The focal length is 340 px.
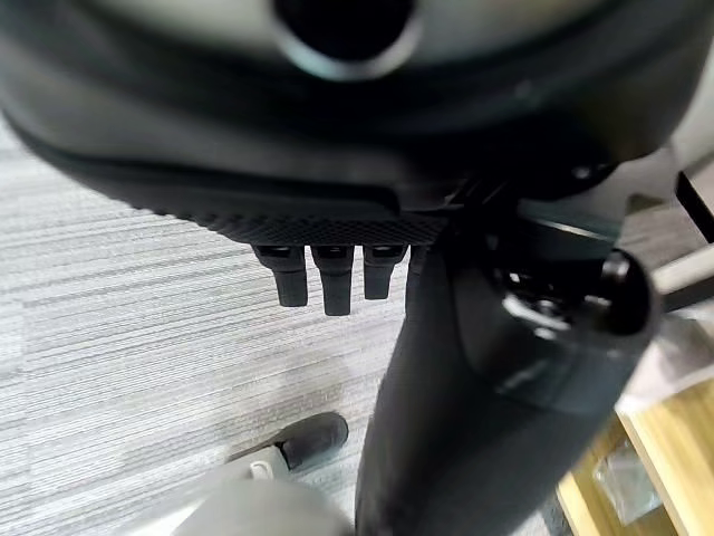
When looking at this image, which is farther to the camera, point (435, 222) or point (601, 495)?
point (601, 495)

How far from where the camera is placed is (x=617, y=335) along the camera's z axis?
51mm

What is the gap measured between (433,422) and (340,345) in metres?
0.530

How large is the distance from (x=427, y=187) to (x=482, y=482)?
5.7 cm

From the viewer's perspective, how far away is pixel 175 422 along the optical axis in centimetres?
50.9

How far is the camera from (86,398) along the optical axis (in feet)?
1.623

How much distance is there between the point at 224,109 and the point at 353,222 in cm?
3.2

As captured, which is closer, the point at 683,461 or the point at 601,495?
the point at 683,461

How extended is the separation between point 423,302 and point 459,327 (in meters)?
0.011

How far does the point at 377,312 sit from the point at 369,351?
0.071 metres

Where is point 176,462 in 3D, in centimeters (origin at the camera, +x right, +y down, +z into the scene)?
(-28.4, 26.2, 49.7)

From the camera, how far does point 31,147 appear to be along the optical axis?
0.055 meters

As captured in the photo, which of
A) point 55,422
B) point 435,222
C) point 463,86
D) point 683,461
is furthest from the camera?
point 55,422

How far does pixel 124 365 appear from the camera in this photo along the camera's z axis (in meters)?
0.515

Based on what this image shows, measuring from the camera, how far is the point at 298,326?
580 mm

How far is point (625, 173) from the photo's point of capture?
0.059 metres

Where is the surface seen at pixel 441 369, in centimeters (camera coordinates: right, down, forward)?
(1.3, 1.7, 6.5)

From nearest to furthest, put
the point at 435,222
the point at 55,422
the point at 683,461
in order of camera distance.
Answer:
1. the point at 435,222
2. the point at 683,461
3. the point at 55,422

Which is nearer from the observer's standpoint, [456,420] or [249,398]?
[456,420]

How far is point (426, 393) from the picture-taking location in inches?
2.69

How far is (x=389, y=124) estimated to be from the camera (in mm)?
51

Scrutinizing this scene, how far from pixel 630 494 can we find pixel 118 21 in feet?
1.984

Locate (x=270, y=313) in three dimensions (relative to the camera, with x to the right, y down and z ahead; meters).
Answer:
(-0.172, 0.053, 0.577)
